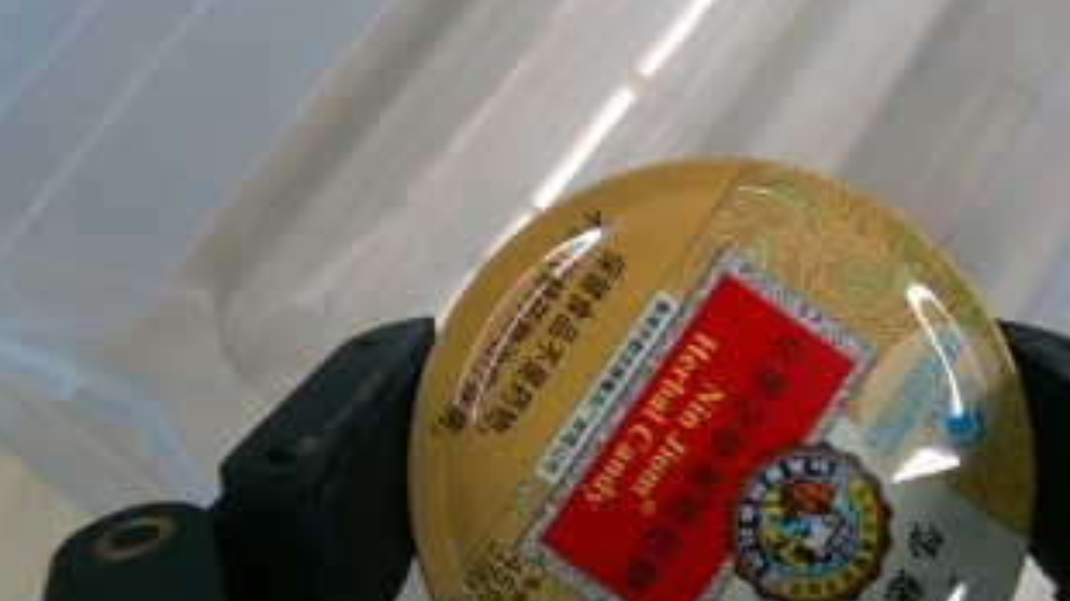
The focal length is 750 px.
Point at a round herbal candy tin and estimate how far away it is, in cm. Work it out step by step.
Position in the image: (719, 478)
Edge pixels: (412, 443), (1030, 443)
Size in pixels = 1030 − 412 = 618 px
Physical size ≈ 6.7 cm
Distance = focal length × physical size ÷ size in pixels = 750 × 6.7 ÷ 618 = 8.1 cm
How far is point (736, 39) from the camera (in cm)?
24.3
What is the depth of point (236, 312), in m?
0.225
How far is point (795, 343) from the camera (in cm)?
7.9
